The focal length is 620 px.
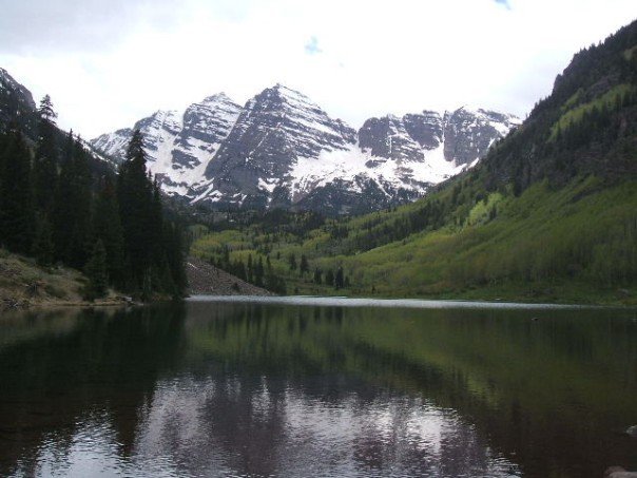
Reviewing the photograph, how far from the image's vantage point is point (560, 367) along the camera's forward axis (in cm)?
5859

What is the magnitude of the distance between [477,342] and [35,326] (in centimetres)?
5476

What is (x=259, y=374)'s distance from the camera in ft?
165

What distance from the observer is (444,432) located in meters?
33.3

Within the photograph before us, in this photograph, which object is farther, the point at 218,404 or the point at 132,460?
the point at 218,404

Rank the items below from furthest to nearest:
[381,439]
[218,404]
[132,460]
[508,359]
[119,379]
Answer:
[508,359]
[119,379]
[218,404]
[381,439]
[132,460]

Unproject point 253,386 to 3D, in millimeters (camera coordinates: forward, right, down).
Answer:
(44344, -4651, 10589)

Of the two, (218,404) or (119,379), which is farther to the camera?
(119,379)

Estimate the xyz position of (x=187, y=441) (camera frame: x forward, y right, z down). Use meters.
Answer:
(29.62, -6.29, 9.70)

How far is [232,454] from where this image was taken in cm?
2775

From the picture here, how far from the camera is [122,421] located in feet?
108

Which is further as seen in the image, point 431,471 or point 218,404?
point 218,404

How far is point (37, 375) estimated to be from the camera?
1738 inches

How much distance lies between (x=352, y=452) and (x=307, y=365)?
2713 centimetres

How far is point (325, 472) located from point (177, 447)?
7297 mm

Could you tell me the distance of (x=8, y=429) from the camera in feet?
97.8

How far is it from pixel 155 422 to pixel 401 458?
13.3 m

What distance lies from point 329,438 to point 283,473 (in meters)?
6.11

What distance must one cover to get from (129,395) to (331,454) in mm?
17111

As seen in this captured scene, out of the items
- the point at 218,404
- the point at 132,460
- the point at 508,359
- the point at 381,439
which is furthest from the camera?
the point at 508,359

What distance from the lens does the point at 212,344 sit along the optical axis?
228 feet

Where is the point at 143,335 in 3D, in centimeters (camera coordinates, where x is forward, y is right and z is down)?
(7444, -2101, 1155)

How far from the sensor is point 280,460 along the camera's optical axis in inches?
1071
